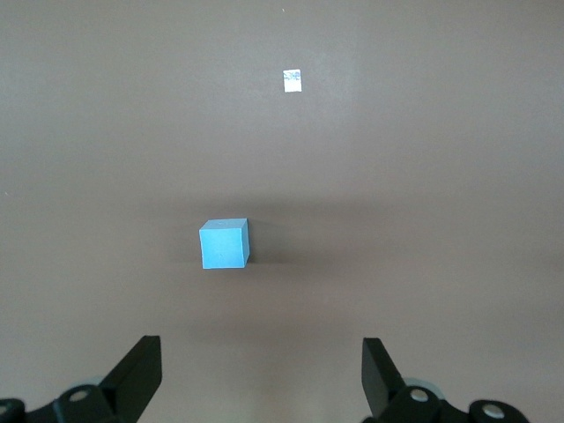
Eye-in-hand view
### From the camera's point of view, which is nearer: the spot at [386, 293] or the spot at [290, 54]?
the spot at [290, 54]

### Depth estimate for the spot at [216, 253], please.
about 19.4 in

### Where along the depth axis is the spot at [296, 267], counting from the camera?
about 22.0 in

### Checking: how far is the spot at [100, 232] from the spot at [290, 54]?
about 15.9 in

